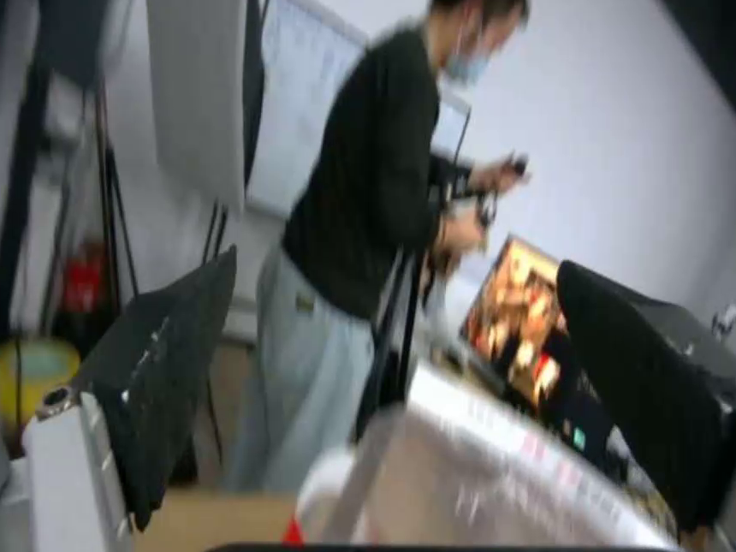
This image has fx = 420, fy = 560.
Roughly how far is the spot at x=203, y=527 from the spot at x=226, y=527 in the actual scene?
2.4 cm
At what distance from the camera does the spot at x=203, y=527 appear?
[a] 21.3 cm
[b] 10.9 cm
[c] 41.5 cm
[c]
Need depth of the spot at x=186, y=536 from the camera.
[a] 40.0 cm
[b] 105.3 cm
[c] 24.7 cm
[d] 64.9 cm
[a]
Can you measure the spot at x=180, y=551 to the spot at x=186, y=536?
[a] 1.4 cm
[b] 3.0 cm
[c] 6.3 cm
[a]
